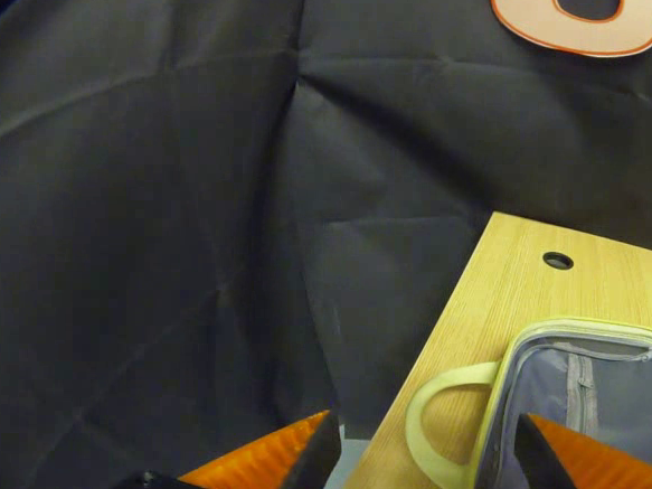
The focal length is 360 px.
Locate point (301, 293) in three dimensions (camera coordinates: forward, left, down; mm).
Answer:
(864, 62, 133)

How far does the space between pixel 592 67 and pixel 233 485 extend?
25.46 inches

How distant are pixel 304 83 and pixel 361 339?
68.6 cm

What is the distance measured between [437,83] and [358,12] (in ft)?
0.709

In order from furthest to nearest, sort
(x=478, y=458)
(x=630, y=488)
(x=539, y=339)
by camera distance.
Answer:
(x=539, y=339), (x=478, y=458), (x=630, y=488)

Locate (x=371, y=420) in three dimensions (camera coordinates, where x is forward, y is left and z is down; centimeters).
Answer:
(100.9, -11.5, 63.1)

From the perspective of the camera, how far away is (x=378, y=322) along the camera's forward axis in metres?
0.842

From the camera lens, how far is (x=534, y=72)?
44.3cm

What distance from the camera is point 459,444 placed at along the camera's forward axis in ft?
0.796

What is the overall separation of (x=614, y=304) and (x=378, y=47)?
0.622 metres

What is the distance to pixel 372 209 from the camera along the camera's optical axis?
723 millimetres

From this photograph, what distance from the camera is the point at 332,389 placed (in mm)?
997

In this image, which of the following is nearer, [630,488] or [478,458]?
[630,488]

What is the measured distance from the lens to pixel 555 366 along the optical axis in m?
0.270

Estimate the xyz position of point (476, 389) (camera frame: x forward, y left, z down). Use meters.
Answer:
(0.296, -0.139, 0.161)

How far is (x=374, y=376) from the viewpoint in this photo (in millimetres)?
928

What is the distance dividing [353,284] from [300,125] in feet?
1.340

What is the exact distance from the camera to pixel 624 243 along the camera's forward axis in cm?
50.7

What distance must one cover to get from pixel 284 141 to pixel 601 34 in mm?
598

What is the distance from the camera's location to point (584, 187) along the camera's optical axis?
0.498 metres

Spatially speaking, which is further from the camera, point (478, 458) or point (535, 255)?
point (535, 255)

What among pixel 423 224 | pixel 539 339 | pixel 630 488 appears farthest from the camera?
pixel 423 224

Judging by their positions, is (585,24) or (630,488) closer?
(630,488)
